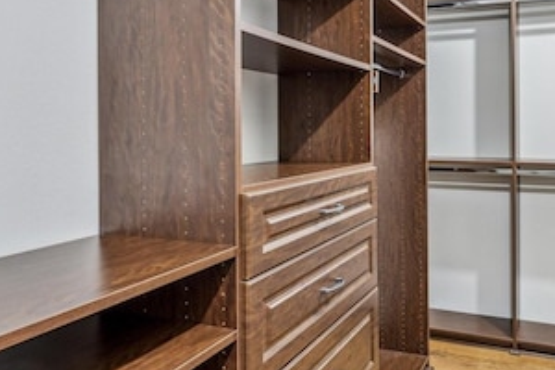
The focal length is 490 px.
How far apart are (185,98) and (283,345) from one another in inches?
25.0

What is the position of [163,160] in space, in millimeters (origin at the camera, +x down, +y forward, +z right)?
(-61, 1171, -240)

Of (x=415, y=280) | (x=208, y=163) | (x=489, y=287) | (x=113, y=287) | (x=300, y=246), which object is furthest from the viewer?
(x=489, y=287)

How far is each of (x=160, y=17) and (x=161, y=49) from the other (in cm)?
7

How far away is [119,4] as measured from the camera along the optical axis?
3.92 feet

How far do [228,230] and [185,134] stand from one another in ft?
0.76

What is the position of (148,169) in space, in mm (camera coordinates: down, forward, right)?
(-41, 1194, -275)

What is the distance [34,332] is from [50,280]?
0.66 ft

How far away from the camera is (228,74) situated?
1064 mm

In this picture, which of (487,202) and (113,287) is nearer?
(113,287)

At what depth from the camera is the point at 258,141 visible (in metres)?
1.87

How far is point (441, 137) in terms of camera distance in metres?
3.15

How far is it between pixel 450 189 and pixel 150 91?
97.0 inches

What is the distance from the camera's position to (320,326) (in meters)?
1.44

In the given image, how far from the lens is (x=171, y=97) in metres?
1.14

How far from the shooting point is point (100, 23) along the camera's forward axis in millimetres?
1222

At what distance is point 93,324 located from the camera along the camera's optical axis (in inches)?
47.5

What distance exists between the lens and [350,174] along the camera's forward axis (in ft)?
5.09

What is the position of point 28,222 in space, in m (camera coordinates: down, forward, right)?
(0.07, 1.15, -0.49)

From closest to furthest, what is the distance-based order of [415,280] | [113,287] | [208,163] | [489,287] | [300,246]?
[113,287], [208,163], [300,246], [415,280], [489,287]

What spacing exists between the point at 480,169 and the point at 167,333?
2204mm

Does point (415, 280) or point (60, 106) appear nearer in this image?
point (60, 106)
